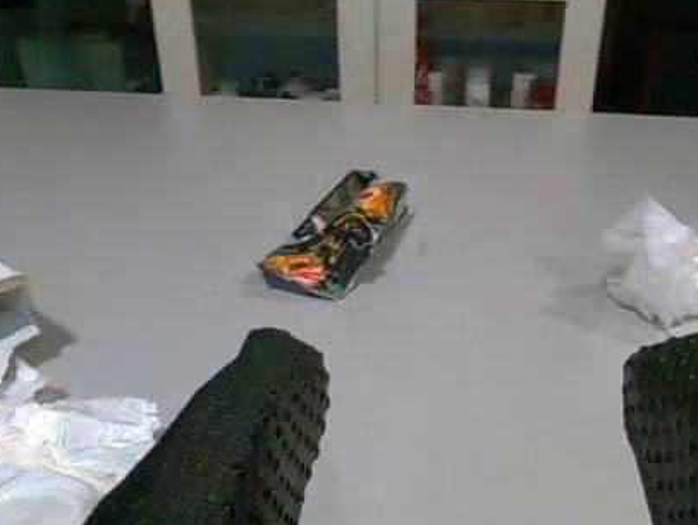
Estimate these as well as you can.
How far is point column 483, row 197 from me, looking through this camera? The distance from the camera to point column 483, row 197 is 463 mm.
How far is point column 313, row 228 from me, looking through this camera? The distance from the camera to point column 313, row 228 is 365 mm.
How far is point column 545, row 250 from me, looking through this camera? The distance from the camera to point column 545, row 250 is 371 mm.
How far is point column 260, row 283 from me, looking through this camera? The distance from the camera to point column 260, row 283 is 338 mm.
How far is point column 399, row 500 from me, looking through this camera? The distance from the camera to point column 399, row 500 is 196 mm.
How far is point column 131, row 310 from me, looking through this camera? The distance from the camera to point column 131, row 310 is 310 mm.
